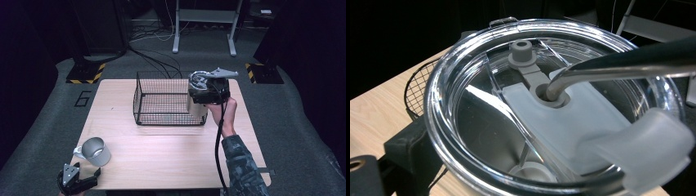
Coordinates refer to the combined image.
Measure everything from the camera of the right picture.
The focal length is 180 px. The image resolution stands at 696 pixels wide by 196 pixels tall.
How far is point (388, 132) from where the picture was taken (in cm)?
39.8

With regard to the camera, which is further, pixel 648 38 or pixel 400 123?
pixel 648 38

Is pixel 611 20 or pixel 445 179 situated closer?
pixel 445 179

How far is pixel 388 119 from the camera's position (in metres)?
0.423

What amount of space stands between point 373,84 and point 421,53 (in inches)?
14.12

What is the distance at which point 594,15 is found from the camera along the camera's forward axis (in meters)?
2.002

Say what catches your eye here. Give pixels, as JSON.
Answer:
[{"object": "bent metal straw", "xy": [627, 67]}, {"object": "clear lid", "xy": [472, 102]}]

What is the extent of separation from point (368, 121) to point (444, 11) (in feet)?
3.682

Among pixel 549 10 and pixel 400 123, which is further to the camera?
pixel 549 10

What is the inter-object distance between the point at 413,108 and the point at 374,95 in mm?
129

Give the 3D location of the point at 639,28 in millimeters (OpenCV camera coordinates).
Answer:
(1055, -623, 1592)

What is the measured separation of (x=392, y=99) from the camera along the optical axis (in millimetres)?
468

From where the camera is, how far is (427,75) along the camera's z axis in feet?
1.777

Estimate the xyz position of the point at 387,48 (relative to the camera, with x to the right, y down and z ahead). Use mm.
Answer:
(-770, -281, 1005)

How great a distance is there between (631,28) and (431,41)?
1.710 meters

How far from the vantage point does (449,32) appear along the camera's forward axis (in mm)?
1402

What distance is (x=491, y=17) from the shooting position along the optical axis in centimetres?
152.4

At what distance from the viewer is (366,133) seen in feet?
1.295
